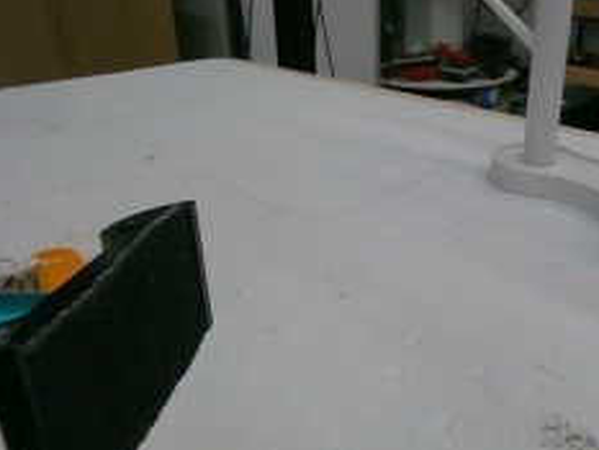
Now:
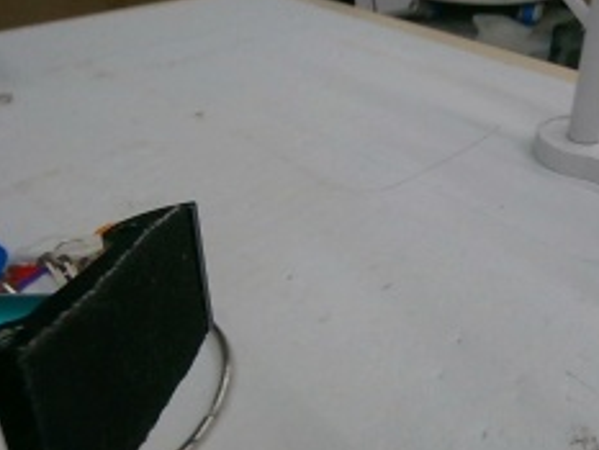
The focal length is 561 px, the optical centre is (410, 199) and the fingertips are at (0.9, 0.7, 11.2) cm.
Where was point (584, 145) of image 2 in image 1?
[540, 166]
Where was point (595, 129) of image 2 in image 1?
[549, 153]
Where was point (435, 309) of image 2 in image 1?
[393, 314]
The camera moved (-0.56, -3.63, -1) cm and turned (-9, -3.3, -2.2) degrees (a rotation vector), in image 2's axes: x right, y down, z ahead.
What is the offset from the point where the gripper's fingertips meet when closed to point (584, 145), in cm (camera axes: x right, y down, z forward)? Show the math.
Match in image 1: (540, 166)
Lens distortion: small
With the camera's turn undone = (540, 166) rotated by (9, 3.3, 2.2) degrees = (581, 81)
Parallax in y = 81 − 145 = -64 px
Pixels from centre = 81 − 199 = -118 px
Depth = (focal length × move down − pixels from centre × move ahead) ÷ parallax = (561 × (-3.63) − (-118) × (-1)) ÷ (-64) = (-2036.43 − 118) ÷ (-64) = -2154.43 ÷ (-64) = 33.7 cm
Right of the camera = (x − centre x) × depth ÷ focal length = (584 − 410) × 33.7 ÷ 561 = 10.5 cm
Down from the camera = (y − centre y) × depth ÷ focal length = (145 − 199) × 33.7 ÷ 561 = -3.2 cm
From the fingertips = (right, down, depth) − fingertips = (10.5, -3.2, 33.7) − (0.9, 0.7, 11.2) = (9.6, -3.9, 22.5) cm
Between the fingers? no
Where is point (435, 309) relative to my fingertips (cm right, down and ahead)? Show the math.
Match in image 1: (393, 314)
Lens distortion: small
With the camera's turn undone = (393, 314) rotated by (9, 3.3, 2.2) degrees = (423, 224)
Parallax in y = 224 − 309 = -85 px
Pixels from centre = 224 − 199 = 25 px
Depth = (focal length × move down − pixels from centre × move ahead) ÷ parallax = (561 × (-3.63) − 25 × (-1)) ÷ (-85) = (-2036.43 − (-25)) ÷ (-85) = -2011.43 ÷ (-85) = 23.7 cm
Right of the camera = (x − centre x) × depth ÷ focal length = (435 − 410) × 23.7 ÷ 561 = 1.1 cm
Down from the camera = (y − centre y) × depth ÷ focal length = (309 − 199) × 23.7 ÷ 561 = 4.6 cm
From the fingertips = (right, down, depth) − fingertips = (1.1, 4.6, 23.7) − (0.9, 0.7, 11.2) = (0.2, 3.9, 12.5) cm
Between the fingers? no
